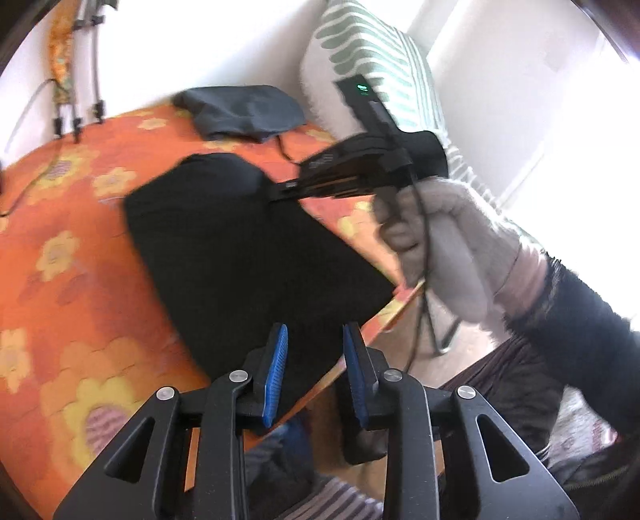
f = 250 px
<question>What's the distance to the spot at pixel 406,123 from the camera position? No need to be exact.</question>
<answer>24 inches</answer>
<question>What's the distance to the spot at pixel 307,174 from the camera position? No need to be exact.</question>
<answer>8 inches</answer>
<question>What's the distance to the spot at pixel 348,95 from the camera position? No need to be exact.</question>
<answer>7 inches</answer>
